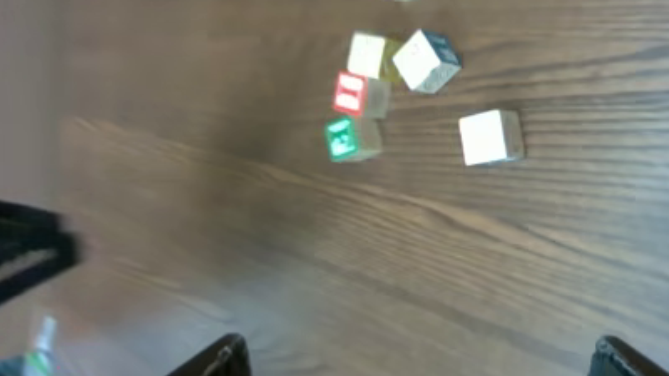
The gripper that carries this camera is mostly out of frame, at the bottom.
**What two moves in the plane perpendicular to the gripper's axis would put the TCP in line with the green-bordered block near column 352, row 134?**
Move the gripper 5.0cm left and 7.6cm down.

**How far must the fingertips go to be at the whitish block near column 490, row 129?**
25.3cm from the fingertips.

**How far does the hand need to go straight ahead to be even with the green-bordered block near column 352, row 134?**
Around 30.8cm to go.

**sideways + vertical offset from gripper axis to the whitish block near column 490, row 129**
You'd move 4.4cm right and 4.8cm down.

